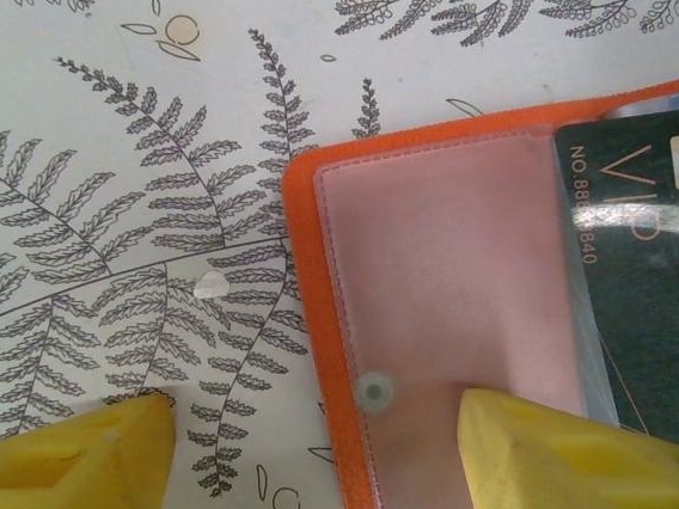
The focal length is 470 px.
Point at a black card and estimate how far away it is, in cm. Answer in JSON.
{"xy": [622, 166], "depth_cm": 9.6}
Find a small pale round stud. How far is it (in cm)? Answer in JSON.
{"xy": [375, 393], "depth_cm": 9.8}
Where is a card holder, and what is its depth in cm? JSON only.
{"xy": [428, 244], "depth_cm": 10.1}
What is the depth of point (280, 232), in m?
0.101
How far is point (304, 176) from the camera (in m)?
0.101
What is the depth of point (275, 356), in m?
0.098
